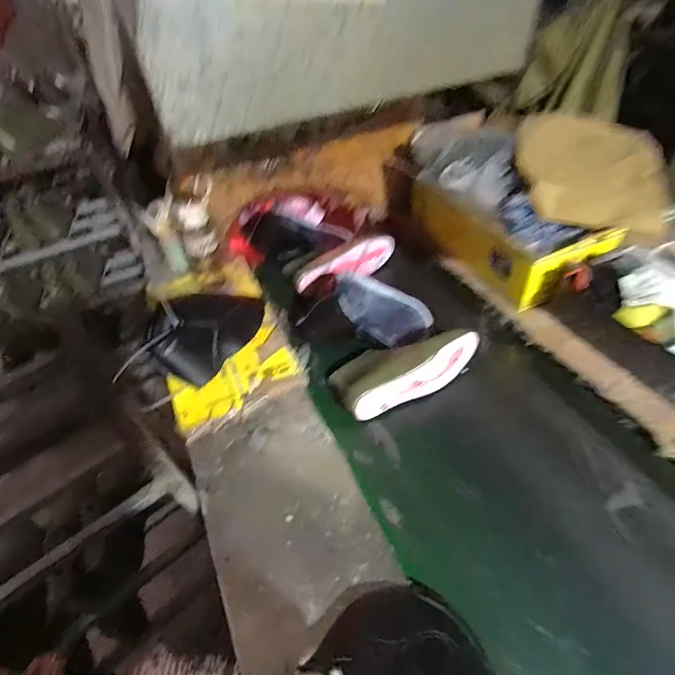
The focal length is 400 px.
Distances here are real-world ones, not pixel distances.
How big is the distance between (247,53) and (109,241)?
3.299 feet

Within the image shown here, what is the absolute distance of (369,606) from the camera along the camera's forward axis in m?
0.477

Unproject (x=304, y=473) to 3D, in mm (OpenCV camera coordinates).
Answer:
(-52, 212, 615)

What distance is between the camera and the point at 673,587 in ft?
1.679

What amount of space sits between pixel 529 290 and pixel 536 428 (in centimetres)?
28.7

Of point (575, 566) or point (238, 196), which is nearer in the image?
point (575, 566)

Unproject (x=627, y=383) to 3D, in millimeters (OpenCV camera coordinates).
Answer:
(494, 79, 675)

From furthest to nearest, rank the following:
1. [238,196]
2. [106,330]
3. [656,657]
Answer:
[106,330]
[238,196]
[656,657]

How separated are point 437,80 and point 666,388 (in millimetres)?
628

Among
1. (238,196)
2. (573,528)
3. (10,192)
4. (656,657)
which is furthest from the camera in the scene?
(10,192)

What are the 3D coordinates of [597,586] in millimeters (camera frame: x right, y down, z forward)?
(341, 327, 518)

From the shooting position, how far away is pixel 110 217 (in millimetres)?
1256

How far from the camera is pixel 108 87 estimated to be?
726 mm

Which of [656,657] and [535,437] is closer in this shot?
[656,657]

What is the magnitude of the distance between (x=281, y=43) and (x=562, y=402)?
70.5 centimetres

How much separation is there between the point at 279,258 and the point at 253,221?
0.496ft

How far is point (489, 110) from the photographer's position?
3.249 feet

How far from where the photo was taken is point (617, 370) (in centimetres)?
69.2

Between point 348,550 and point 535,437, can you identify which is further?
point 535,437

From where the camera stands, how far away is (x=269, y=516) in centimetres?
56.7

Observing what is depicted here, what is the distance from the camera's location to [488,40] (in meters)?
0.644

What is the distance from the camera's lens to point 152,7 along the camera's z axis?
439 mm

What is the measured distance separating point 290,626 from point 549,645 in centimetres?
31.3
